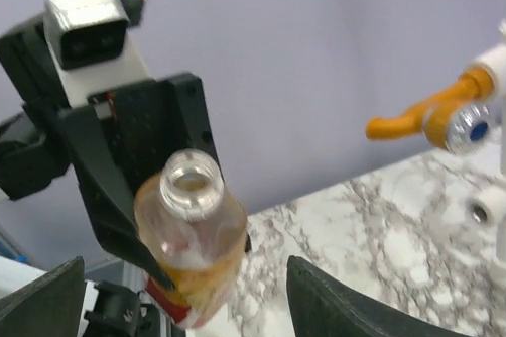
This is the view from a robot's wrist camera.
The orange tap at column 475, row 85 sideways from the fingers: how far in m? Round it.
right: 0.23

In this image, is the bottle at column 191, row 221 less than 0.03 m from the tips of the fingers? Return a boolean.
False

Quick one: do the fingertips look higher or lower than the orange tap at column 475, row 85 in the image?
Lower

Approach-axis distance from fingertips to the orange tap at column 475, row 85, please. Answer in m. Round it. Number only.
0.20

